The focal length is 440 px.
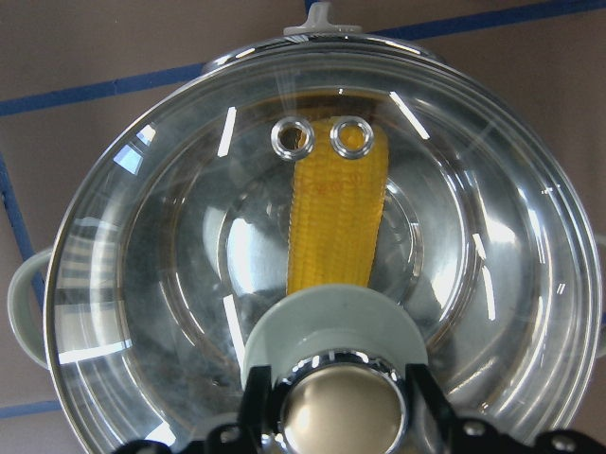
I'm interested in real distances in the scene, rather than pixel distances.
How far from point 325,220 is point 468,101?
0.089 m

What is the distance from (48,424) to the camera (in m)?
0.367

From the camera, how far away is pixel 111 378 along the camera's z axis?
0.695ft

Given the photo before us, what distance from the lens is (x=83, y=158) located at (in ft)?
1.015

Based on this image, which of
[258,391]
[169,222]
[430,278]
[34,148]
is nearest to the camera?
[258,391]

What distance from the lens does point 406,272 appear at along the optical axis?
0.936ft

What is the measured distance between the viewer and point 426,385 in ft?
0.435

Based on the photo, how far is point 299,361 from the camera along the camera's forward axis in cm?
14.5

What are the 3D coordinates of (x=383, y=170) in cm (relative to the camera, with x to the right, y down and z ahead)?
(3.9, -2.8, 22.6)

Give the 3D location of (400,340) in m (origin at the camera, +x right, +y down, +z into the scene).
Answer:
(0.034, 0.043, 0.162)

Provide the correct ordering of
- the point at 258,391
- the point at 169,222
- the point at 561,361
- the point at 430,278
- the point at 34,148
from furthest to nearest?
1. the point at 34,148
2. the point at 430,278
3. the point at 169,222
4. the point at 561,361
5. the point at 258,391

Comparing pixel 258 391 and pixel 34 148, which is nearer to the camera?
pixel 258 391

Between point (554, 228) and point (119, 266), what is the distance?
20.5 centimetres

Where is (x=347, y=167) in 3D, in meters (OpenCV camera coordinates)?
(0.020, -0.028, 0.219)

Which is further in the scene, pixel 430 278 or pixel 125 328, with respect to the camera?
pixel 430 278

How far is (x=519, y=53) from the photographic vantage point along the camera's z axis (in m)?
0.295

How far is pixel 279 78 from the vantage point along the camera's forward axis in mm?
184

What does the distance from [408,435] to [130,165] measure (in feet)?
0.498

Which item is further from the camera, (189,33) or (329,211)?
(189,33)

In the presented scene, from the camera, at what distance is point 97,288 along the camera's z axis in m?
0.207

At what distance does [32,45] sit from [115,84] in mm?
58

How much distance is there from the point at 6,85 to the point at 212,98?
20.3 centimetres

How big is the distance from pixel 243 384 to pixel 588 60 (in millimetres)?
305
